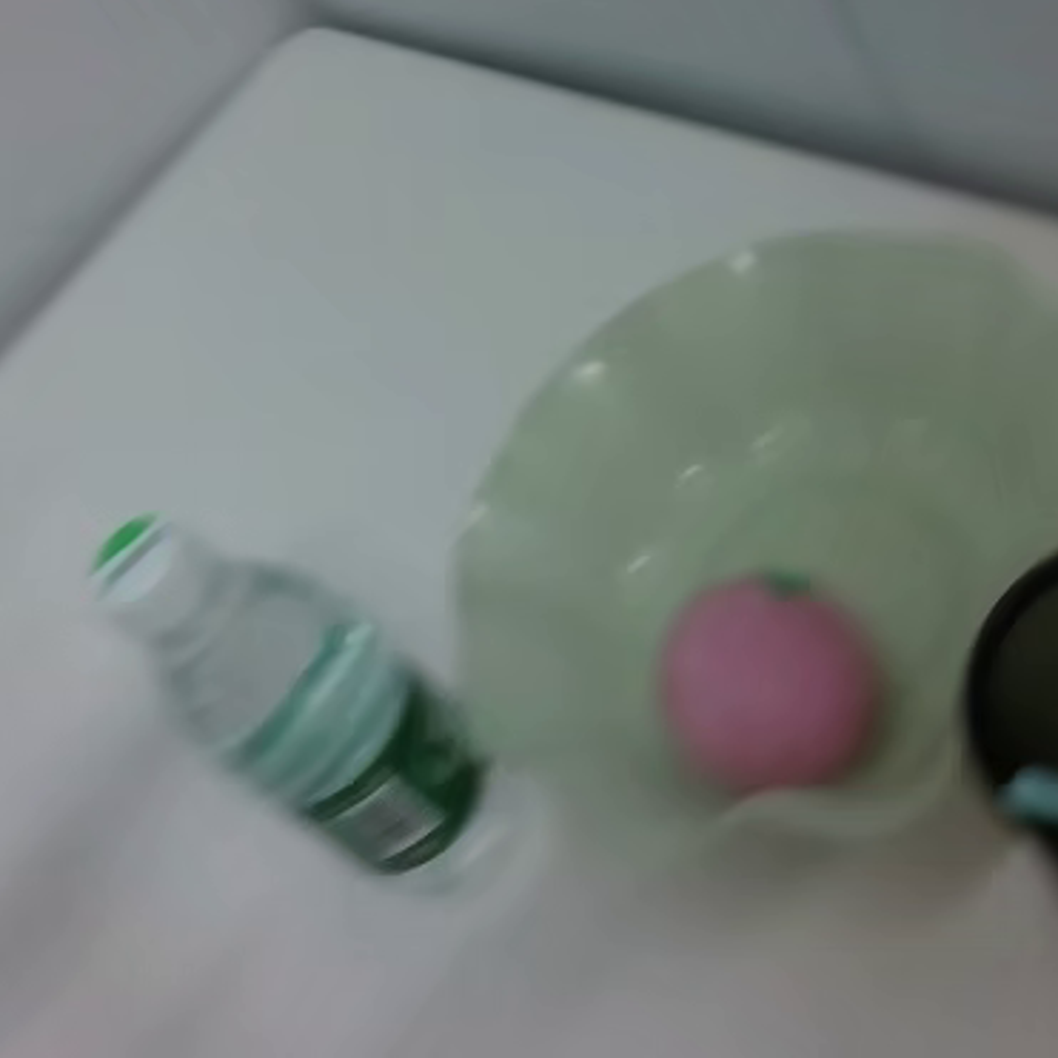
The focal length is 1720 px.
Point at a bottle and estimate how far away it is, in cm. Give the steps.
Pixel: (306, 705)
Edge pixels: (226, 762), (348, 604)
Size in the image = sqrt((348 - 226)^2 + (762 - 604)^2) = 200 px
Physical size: about 5.8 cm
Depth = focal length * physical size / size in the image = 1720 * 5.8 / 200 = 49.9 cm
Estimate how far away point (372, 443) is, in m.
0.721
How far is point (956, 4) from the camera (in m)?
0.562
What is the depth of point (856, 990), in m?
0.482
